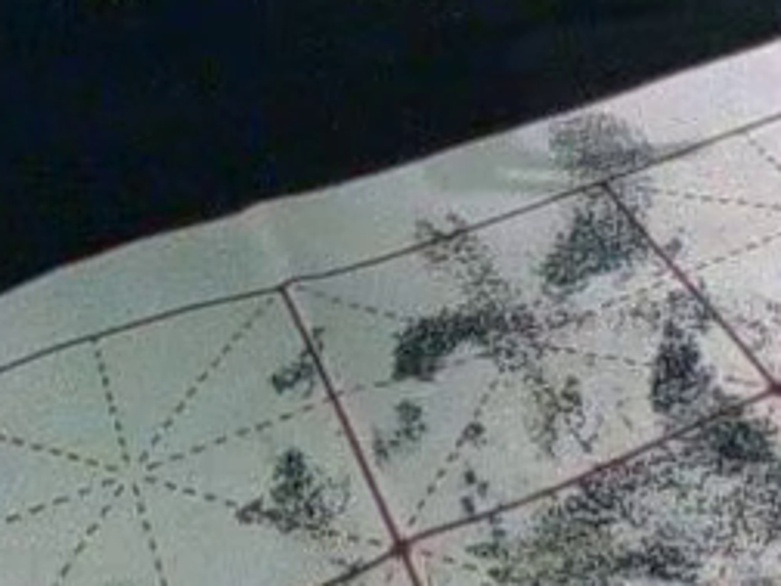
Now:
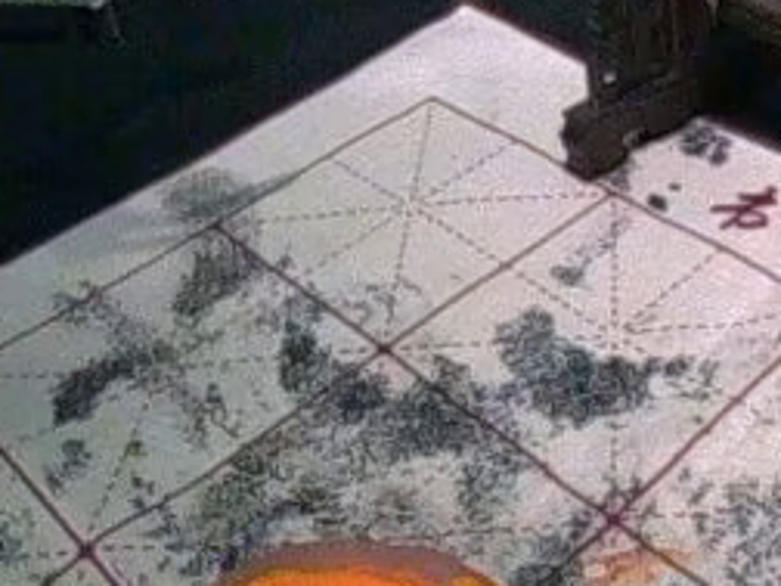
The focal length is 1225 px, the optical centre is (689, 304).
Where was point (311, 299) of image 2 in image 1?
[700, 301]
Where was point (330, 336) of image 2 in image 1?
[715, 355]
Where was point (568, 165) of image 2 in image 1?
out of view
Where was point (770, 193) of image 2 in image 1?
out of view
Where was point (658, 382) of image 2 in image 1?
out of view
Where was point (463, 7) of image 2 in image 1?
out of view
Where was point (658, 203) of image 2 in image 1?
out of view
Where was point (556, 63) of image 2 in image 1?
out of view
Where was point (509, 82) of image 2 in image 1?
out of view
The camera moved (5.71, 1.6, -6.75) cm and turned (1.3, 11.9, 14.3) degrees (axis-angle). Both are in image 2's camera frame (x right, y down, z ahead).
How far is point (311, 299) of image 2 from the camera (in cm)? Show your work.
Same point in image 1: (700, 301)
Lens distortion: small
Corrected for the turn = (700, 301) rotated by (-1.3, -11.9, -14.3) degrees = (447, 358)
Parallax in x = 447 - 311 = 136 px
Pixels from centre = 447 - 689 = -242 px
Depth = (focal length * move right - pixels from centre * move ahead) / parallax = (1225 * 5.71 - (-242) * (-6.75)) / 136 = (6994.75 - 1633.5) / 136 = 5361.25 / 136 = 39.4 cm
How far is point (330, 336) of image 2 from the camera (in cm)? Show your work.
Same point in image 1: (715, 355)
Lens distortion: small
Corrected for the turn = (715, 355) rotated by (-1.3, -11.9, -14.3) degrees = (476, 408)
Parallax in x = 476 - 330 = 146 px
Pixels from centre = 476 - 689 = -213 px
Depth = (focal length * move right - pixels from centre * move ahead) / parallax = (1225 * 5.71 - (-213) * (-6.75)) / 146 = (6994.75 - 1437.75) / 146 = 5557 / 146 = 38.1 cm
